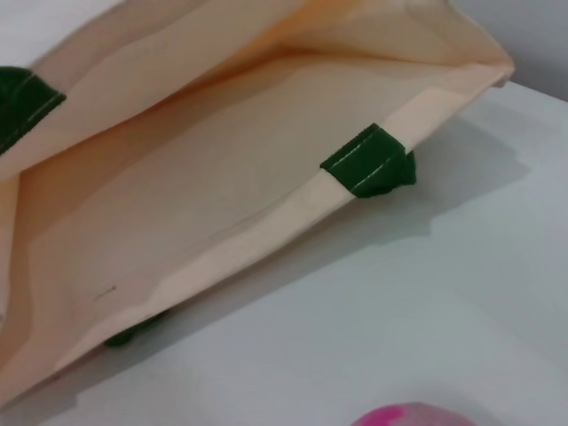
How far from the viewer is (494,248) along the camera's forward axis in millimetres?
317

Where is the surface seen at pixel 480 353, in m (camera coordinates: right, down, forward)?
(0.097, 0.071, 0.275)

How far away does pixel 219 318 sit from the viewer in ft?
1.038

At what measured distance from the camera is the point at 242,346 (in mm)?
300

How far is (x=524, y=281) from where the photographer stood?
0.298m

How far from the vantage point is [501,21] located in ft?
1.413

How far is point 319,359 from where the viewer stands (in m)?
0.287

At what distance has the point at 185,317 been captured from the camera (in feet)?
1.057

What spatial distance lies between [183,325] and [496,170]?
22.7 cm

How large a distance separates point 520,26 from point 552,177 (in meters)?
0.141

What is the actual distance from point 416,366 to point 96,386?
0.175m

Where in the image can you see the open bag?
(203,213)

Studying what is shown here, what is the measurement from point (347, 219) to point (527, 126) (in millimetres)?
153

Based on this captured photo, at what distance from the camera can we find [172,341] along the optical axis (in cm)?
31.3

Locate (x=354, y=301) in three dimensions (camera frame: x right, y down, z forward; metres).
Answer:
(0.037, 0.050, 0.307)
